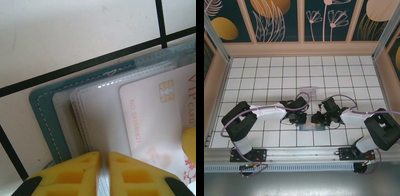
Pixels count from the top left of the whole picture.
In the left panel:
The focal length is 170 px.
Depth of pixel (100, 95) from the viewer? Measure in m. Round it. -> ~0.08 metres
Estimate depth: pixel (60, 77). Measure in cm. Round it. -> ~8 centimetres
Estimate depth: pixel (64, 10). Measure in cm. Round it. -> ~8 centimetres
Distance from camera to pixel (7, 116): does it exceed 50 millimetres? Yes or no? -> yes
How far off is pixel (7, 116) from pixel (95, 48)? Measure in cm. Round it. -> ~6 centimetres
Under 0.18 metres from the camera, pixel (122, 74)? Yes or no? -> yes
